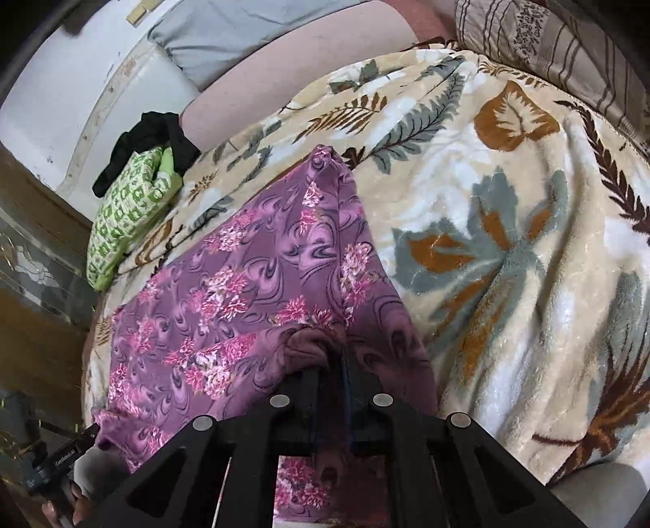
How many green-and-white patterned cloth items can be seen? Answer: There is one green-and-white patterned cloth item.
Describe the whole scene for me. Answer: A purple cloth with pink flowers lies on a cream blanket printed with brown and grey-green leaves. A green-and-white cloth and a black one are bunched at the left, with pillow-like cushions behind. Black gripper parts reach in from the bottom edge.
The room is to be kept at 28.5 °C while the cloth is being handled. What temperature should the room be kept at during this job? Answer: 28.5 °C
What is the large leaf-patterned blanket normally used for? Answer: Keeping someone warm
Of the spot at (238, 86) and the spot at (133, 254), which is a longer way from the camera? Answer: The spot at (133, 254).
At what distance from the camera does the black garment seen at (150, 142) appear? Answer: 51.4 cm.
